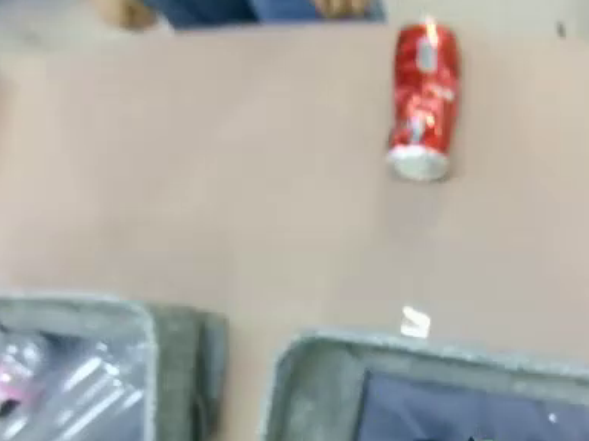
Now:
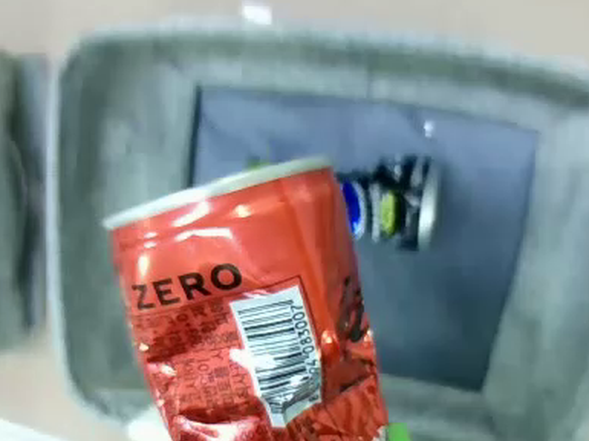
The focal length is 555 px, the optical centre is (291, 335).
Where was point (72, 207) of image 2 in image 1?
out of view
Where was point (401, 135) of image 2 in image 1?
[530, 421]
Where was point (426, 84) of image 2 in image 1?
[555, 386]
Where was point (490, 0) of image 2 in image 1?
out of view
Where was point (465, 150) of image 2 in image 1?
[579, 435]
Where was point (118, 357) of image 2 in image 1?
out of view
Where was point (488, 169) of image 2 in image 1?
out of view
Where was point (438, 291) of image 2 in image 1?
out of view
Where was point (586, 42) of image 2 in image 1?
out of view
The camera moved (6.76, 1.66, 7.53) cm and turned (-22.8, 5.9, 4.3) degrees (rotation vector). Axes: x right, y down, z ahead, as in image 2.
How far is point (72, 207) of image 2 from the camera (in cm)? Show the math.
In image 1: out of view, so can't triangulate
Estimated depth ≈ 27.5 cm
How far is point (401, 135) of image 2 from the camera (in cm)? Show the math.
In image 1: (530, 421)
Lens distortion: too large to triangulate
Estimated depth ≈ 30.1 cm
